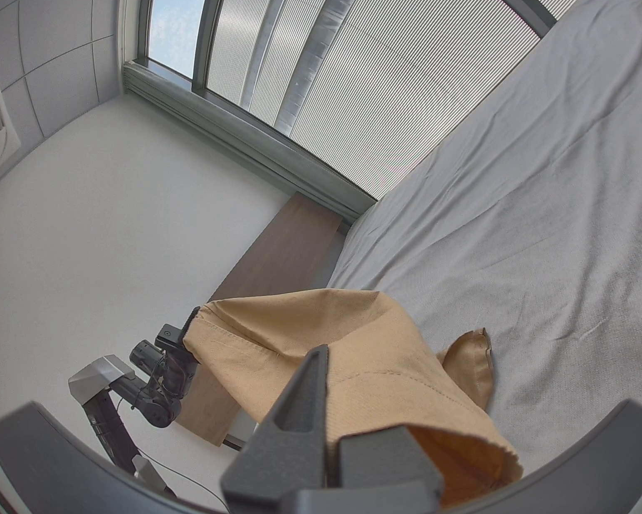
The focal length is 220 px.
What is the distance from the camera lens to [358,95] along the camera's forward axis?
975 mm

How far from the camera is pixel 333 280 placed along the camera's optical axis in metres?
1.135

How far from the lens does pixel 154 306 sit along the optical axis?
2.980 ft

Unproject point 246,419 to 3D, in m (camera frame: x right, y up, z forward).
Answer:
(-0.340, -0.746, 0.839)

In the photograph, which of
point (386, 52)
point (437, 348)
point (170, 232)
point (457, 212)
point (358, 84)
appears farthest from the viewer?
point (170, 232)

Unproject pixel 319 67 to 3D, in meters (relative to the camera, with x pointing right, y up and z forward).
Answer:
(-0.015, 1.037, 0.924)

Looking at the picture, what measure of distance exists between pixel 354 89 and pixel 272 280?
1.138 m

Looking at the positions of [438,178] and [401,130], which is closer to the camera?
[438,178]

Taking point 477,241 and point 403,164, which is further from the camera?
point 403,164

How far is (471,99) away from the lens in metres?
0.737

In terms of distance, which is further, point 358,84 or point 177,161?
point 177,161

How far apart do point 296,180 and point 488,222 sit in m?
1.233

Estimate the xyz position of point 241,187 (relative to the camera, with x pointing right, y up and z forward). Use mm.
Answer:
(-565, 477, 1422)

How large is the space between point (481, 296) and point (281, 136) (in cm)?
150.5

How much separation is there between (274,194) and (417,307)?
1326 millimetres

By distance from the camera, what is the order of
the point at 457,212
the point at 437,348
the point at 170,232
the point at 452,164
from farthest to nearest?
the point at 170,232, the point at 452,164, the point at 457,212, the point at 437,348

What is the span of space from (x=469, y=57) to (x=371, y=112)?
588 millimetres

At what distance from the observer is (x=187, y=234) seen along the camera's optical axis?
1.133 metres

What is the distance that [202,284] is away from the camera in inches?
41.58

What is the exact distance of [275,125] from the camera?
1331 mm

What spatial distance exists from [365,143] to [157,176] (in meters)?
1.379

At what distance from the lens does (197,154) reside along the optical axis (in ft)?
4.520

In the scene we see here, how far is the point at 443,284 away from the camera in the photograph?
41.0 centimetres
